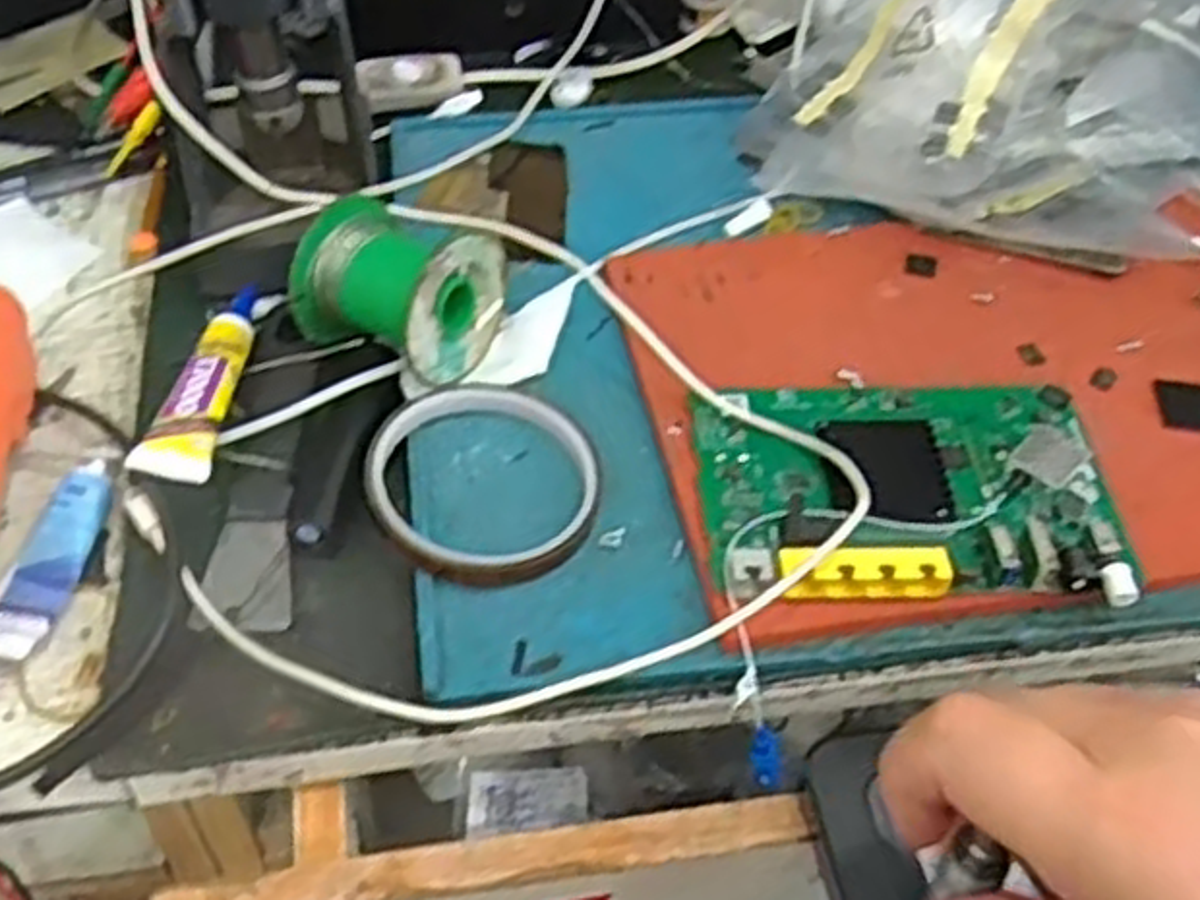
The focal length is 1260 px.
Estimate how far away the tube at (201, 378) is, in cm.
49.9
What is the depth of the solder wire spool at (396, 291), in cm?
50.8
